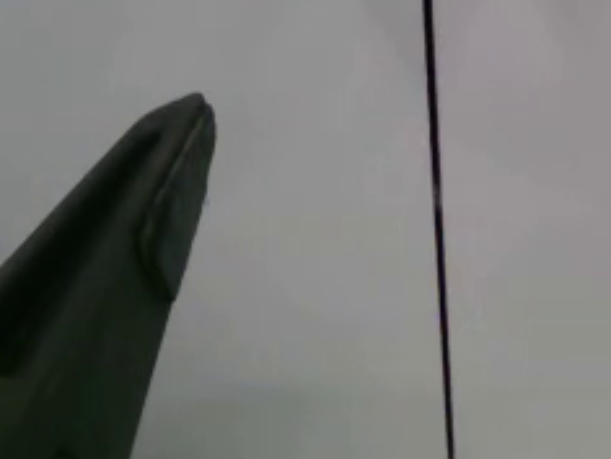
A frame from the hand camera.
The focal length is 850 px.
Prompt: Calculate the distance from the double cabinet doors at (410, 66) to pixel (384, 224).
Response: 4.1 inches.

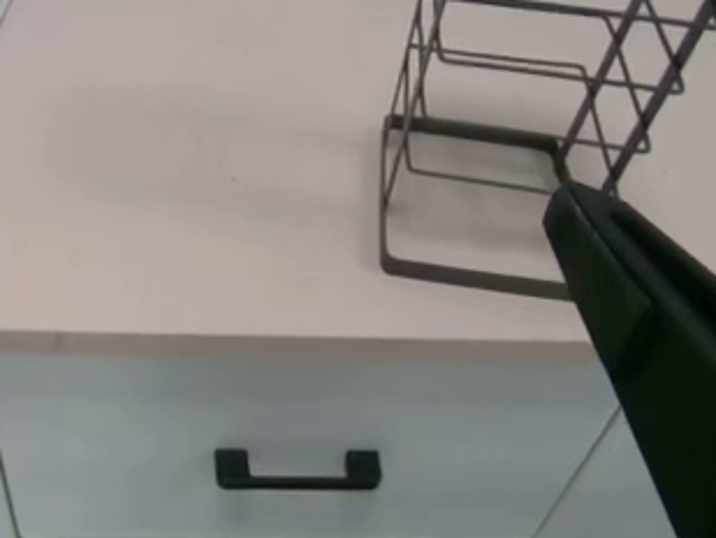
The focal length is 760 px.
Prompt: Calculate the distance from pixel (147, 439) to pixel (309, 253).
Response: 5.6 inches.

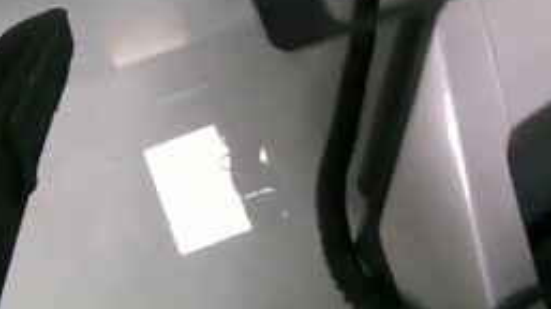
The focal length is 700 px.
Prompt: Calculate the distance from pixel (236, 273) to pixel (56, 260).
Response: 5.6 inches.

